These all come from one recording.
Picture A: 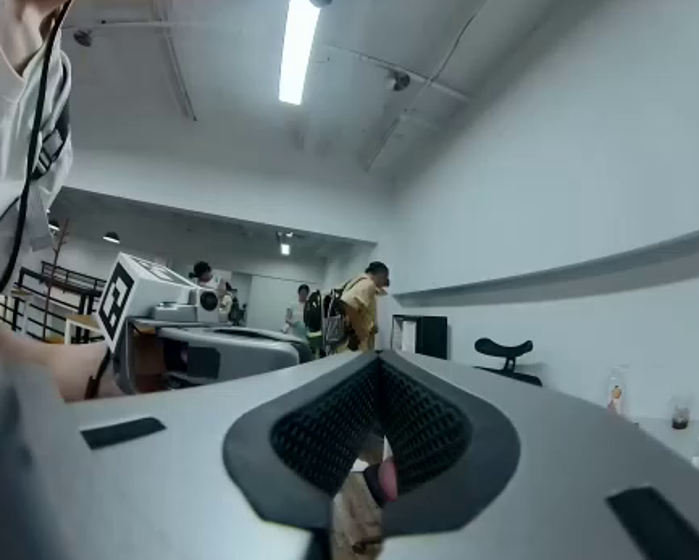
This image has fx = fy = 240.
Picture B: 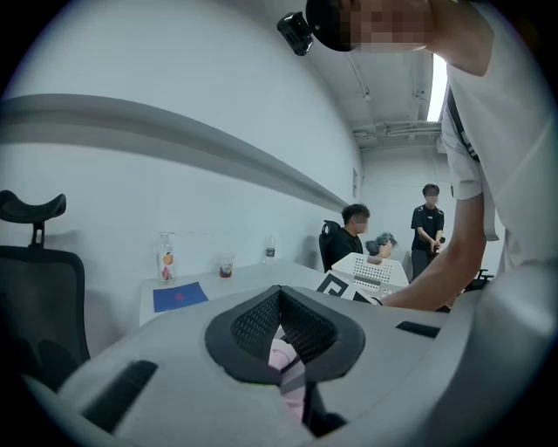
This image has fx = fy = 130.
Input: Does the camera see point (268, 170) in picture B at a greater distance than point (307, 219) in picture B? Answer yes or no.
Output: No.
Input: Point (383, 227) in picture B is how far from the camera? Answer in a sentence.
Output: Along the camera's viewing axis, point (383, 227) in picture B is 2.40 meters out.
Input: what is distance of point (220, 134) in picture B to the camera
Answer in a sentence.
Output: The depth of point (220, 134) in picture B is 0.52 meters.
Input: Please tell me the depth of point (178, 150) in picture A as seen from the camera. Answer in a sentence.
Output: Point (178, 150) in picture A lies at roughly 2.47 meters from the camera.
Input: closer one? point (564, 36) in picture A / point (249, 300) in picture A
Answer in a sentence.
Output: In the comparison between point (564, 36) in picture A and point (249, 300) in picture A, the closer to the camera is point (564, 36) in picture A.
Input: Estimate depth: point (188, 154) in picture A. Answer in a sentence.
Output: The depth of point (188, 154) in picture A is 2.50 meters.
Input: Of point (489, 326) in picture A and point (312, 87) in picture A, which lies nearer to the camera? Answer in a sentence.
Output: Comparing point (489, 326) in picture A and point (312, 87) in picture A, the smaller distance from the camera belongs to point (489, 326) in picture A.
